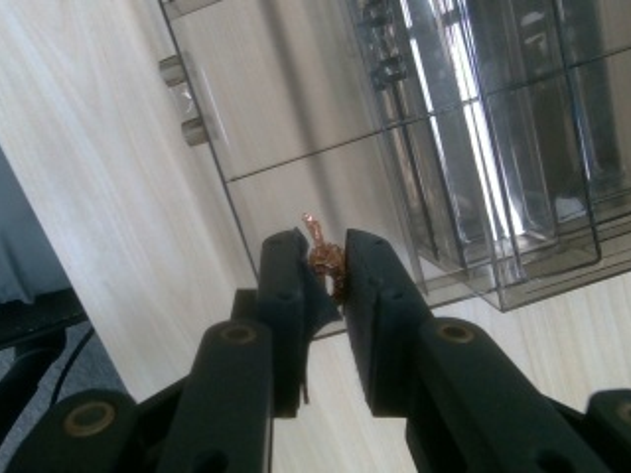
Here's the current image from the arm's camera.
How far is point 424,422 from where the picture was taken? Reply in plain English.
The distance between the lens and point 424,422 is 7 cm.
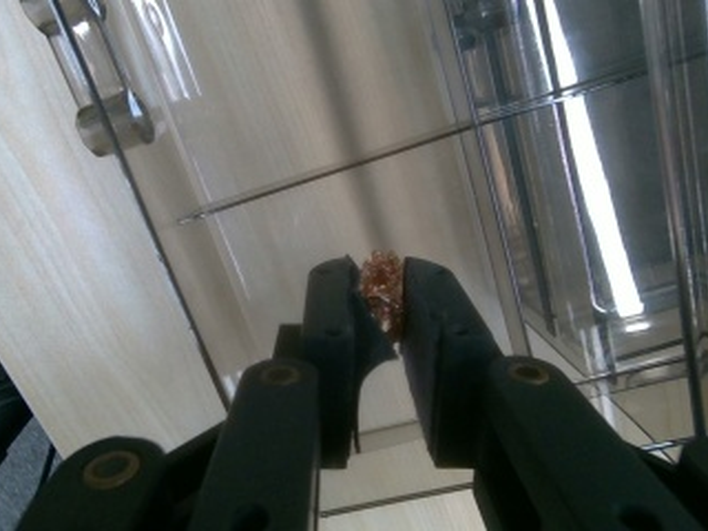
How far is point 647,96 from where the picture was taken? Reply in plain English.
The distance between the lens and point 647,96 is 18 cm.
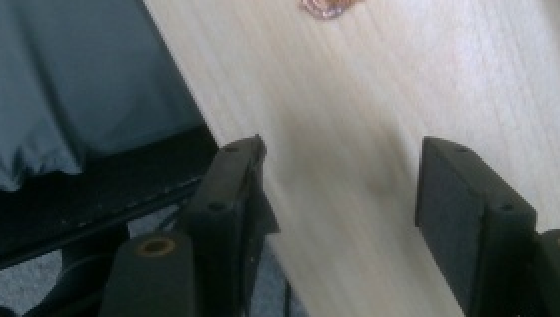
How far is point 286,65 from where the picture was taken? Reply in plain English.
The distance between the lens and point 286,65 is 11 cm.
